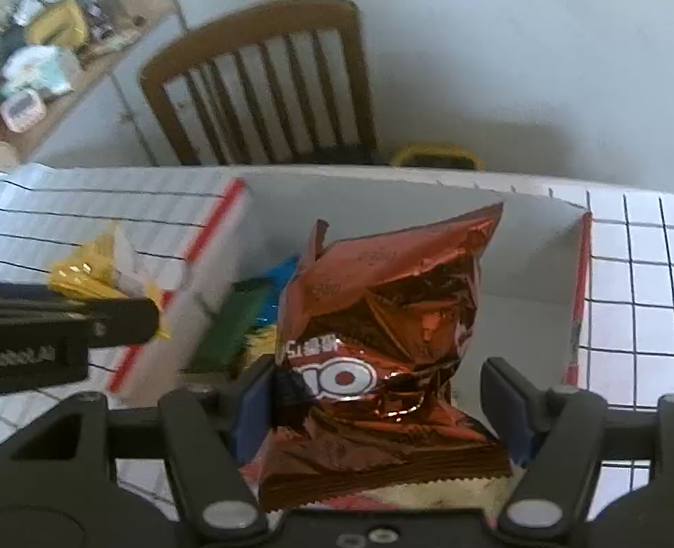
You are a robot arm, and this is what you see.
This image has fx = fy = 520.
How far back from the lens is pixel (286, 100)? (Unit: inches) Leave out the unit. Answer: 42.0
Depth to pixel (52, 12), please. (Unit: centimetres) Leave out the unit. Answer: 90.8
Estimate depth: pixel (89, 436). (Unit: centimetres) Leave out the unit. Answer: 7.5
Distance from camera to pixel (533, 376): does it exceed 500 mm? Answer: Nope
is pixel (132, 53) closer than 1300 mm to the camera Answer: Yep
